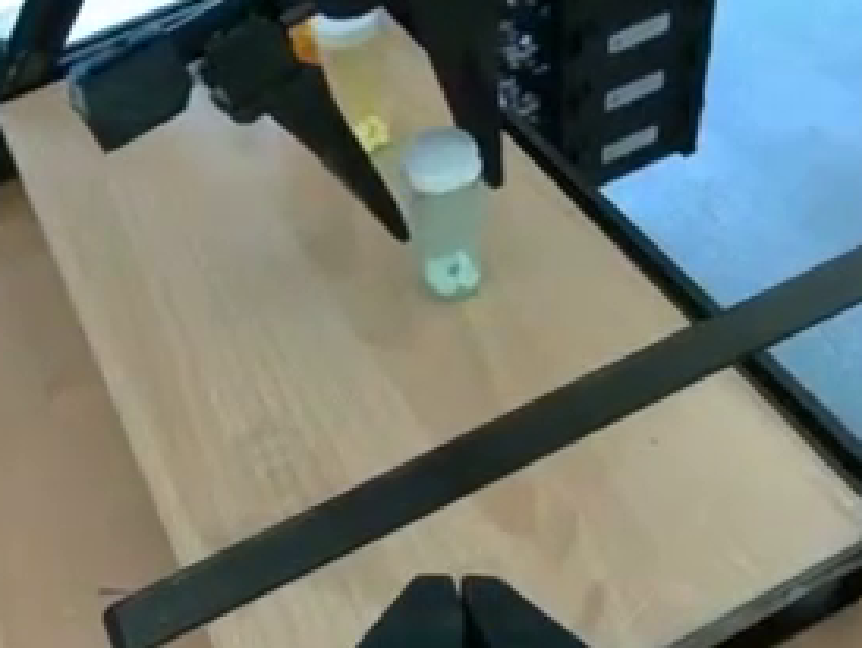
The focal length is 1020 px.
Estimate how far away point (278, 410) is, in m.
0.366
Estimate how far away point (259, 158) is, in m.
0.456
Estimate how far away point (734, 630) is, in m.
0.302
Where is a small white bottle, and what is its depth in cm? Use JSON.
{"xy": [442, 155], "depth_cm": 34.2}
